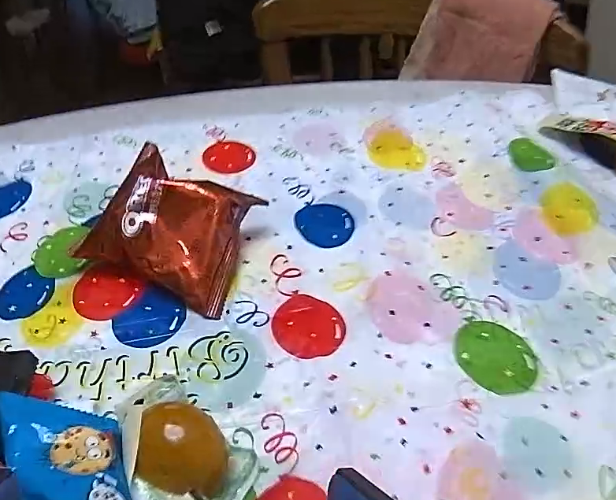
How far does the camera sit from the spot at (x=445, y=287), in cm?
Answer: 32.9 centimetres
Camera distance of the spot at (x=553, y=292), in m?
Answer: 0.322 metres
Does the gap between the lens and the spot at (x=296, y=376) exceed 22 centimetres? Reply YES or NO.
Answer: YES
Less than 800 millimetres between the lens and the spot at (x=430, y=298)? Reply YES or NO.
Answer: YES
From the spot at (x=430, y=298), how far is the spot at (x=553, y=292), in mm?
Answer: 76 millimetres
